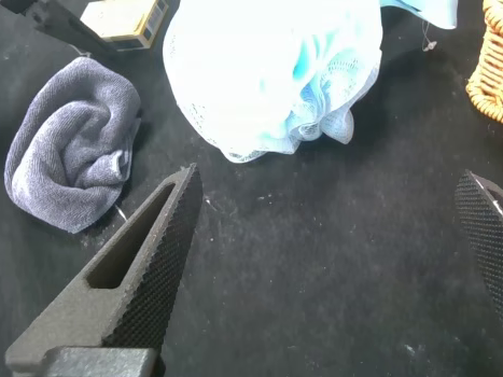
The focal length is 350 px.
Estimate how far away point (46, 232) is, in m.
0.28
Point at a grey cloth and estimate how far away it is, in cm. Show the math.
Location: (69, 161)
Endpoints: (40, 218), (113, 72)
Size in the image = sqrt((113 - 40)^2 + (218 - 72)^2) = 163 px
Physical size ≈ 12.5 cm
Distance from the camera = focal length * physical size / size in the image = 350 * 12.5 / 163 = 26.8 cm
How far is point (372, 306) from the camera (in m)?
0.19
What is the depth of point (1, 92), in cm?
39.4
